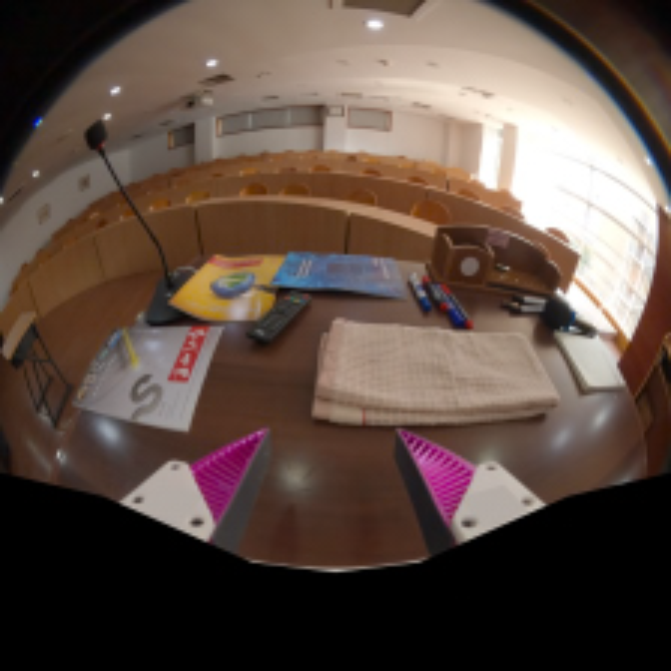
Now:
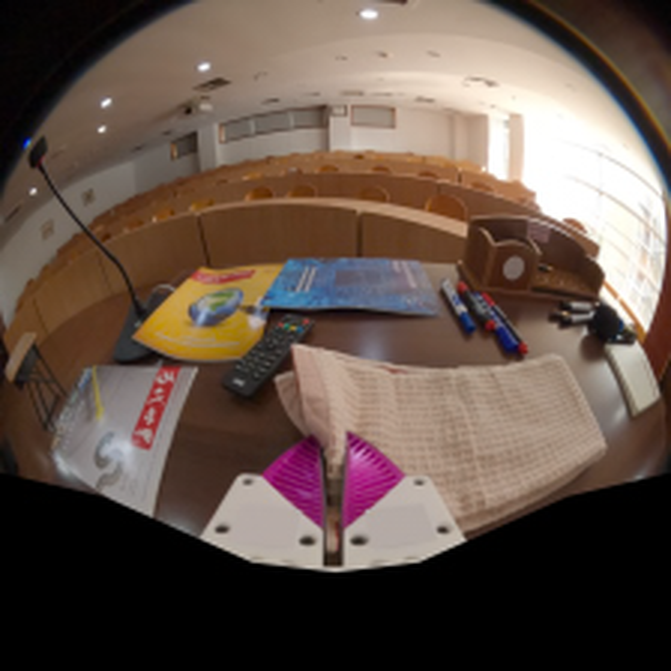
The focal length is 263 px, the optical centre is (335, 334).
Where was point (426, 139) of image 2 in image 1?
[420, 144]
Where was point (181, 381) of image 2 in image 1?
[210, 335]
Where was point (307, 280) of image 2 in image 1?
[305, 268]
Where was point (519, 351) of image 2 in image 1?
[466, 326]
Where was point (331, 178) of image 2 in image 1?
[323, 178]
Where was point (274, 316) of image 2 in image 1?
[281, 292]
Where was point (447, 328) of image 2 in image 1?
[410, 307]
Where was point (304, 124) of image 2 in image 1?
[300, 121]
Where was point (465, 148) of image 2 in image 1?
[458, 155]
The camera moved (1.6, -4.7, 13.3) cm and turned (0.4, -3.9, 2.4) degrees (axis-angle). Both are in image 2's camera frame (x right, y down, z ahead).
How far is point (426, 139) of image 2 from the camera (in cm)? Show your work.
Same point in image 1: (420, 144)
Lens distortion: too large to triangulate
Depth by eye ~ 503.3 cm
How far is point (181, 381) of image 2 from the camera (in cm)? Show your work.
Same point in image 1: (210, 335)
Lens distortion: too large to triangulate
Depth by eye ~ 29.2 cm
